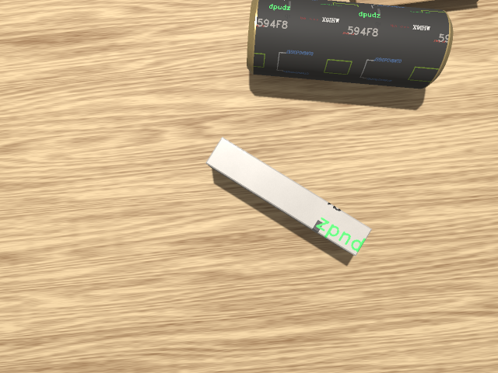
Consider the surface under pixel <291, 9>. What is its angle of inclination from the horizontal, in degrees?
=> 16
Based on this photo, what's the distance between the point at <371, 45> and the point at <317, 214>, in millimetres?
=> 116
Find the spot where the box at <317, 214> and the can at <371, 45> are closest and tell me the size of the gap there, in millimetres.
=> 53
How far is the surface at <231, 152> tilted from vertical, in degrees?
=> 90
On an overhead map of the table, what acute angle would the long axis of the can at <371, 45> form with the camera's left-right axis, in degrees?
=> 5
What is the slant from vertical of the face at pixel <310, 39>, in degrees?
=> 66
